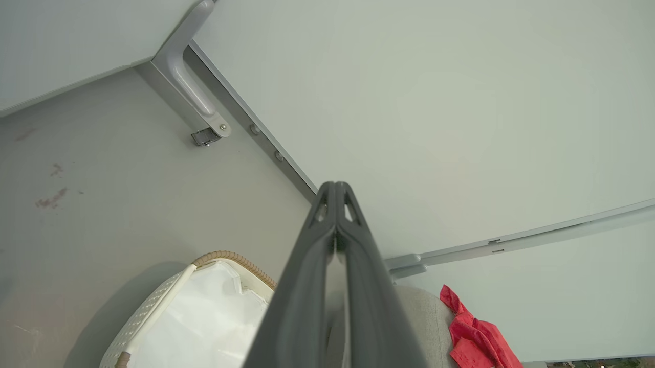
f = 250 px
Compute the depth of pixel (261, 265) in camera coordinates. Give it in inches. 24 in
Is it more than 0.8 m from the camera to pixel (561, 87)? nope
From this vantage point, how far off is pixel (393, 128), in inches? 24 in
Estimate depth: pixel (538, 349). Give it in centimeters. 113 cm
